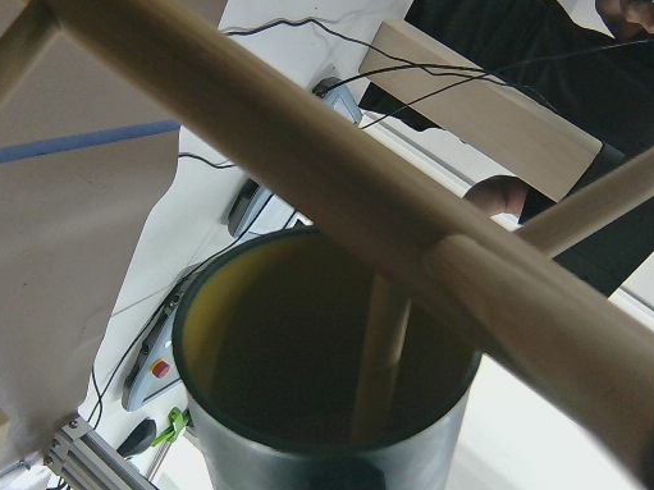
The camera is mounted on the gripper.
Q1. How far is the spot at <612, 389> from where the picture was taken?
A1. ~4.1 in.

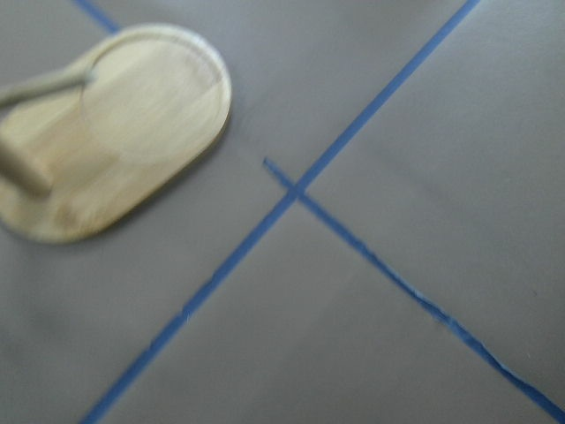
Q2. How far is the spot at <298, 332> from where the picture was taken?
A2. ~12.5 in.

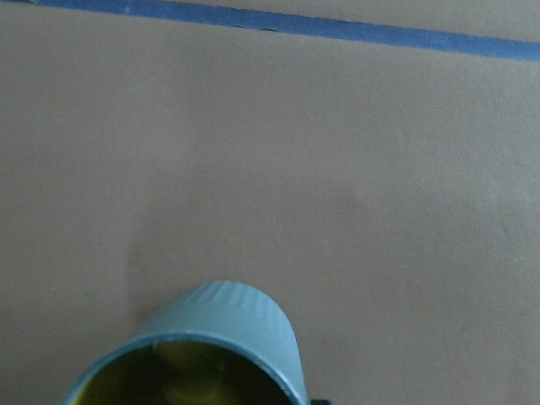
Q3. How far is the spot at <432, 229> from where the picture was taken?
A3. ~9.0 in.

